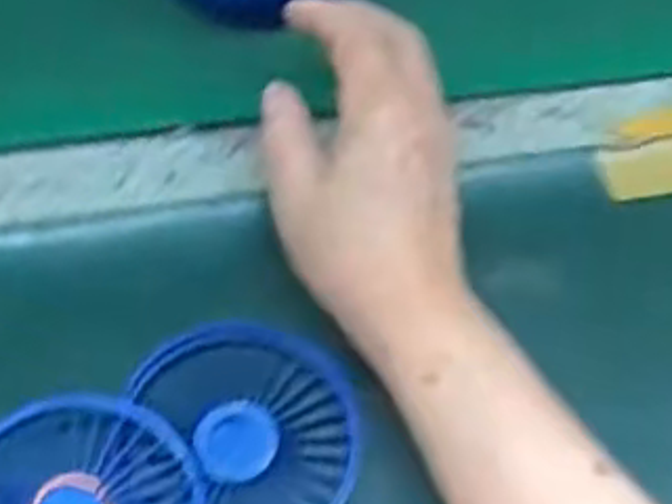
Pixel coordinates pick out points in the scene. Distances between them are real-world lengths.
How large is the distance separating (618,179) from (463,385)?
0.152m

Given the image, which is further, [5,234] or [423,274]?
[5,234]

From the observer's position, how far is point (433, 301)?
0.403 metres

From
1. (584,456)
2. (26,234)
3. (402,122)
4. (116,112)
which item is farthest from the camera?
(116,112)

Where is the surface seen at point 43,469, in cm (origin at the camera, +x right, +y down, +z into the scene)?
(-9.7, 7.2, 39.3)

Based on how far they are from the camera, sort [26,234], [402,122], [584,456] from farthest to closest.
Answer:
[26,234]
[402,122]
[584,456]

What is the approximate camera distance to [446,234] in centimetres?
43.1

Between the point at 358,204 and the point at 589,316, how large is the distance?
11.7 centimetres

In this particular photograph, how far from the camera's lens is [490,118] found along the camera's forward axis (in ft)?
1.667

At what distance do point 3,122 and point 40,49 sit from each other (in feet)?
0.243

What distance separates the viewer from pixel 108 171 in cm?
47.9

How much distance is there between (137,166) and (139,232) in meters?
0.031

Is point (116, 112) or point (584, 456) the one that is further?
point (116, 112)

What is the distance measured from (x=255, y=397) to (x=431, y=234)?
87 millimetres

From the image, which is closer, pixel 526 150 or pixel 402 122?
pixel 402 122

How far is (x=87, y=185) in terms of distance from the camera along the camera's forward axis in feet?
1.557

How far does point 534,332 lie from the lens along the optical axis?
1.537 ft

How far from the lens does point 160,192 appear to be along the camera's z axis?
0.474 meters

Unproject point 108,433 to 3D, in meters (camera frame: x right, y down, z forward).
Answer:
(-0.077, 0.062, 0.401)

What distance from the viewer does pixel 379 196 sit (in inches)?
16.37

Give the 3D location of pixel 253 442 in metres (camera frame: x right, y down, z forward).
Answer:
(-0.029, 0.067, 0.420)

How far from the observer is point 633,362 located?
465 millimetres

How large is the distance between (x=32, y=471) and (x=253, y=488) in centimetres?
7.5
